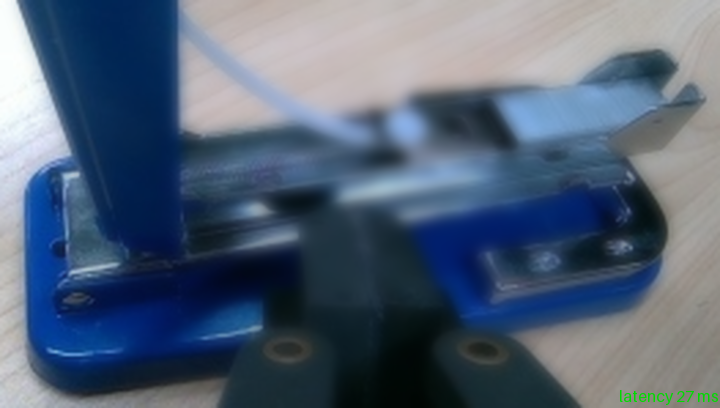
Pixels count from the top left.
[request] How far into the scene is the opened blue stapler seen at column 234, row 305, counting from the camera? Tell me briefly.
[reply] Somewhere near 104mm.
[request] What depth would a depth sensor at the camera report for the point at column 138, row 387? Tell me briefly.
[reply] 103mm from the camera.
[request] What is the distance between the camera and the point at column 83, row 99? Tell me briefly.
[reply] Somewhere near 66mm.
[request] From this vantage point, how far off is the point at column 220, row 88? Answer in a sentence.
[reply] I'd estimate 157mm.
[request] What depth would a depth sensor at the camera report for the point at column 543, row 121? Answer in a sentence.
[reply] The point at column 543, row 121 sits about 122mm away.
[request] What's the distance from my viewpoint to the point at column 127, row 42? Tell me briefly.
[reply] 62mm, roughly.
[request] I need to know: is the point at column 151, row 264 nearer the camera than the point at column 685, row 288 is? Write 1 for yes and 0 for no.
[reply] 1
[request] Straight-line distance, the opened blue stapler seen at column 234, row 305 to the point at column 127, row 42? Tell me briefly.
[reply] Roughly 55mm.
